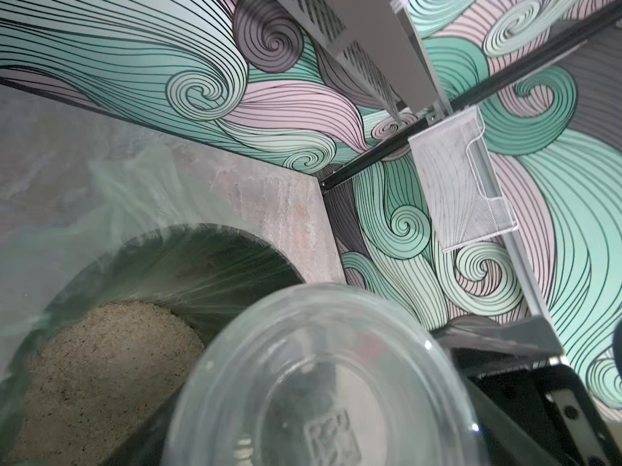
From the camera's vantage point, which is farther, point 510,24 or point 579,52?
point 579,52

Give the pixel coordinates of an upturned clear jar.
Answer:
[317, 383]

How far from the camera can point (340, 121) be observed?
2.005 feet

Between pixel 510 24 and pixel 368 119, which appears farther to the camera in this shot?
pixel 368 119

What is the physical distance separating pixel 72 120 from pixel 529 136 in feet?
2.72

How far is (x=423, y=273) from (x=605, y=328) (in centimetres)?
35.4

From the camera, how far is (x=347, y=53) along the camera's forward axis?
24.8 cm

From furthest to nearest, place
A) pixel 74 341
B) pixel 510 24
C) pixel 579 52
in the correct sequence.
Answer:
pixel 579 52 > pixel 510 24 > pixel 74 341

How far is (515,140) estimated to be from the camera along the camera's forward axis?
571 mm

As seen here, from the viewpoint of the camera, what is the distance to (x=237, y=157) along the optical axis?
1.905 ft

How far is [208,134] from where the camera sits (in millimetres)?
536

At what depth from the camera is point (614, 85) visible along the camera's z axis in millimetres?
479

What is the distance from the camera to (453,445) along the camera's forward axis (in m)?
0.07

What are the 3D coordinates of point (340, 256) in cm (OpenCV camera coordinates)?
(9.2, 6.8, 79.0)

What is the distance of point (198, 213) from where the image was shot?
0.18 metres

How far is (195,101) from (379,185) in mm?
508

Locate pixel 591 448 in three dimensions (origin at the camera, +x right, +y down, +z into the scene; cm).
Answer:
(14.1, 10.1, 12.3)

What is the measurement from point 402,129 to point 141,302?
681mm
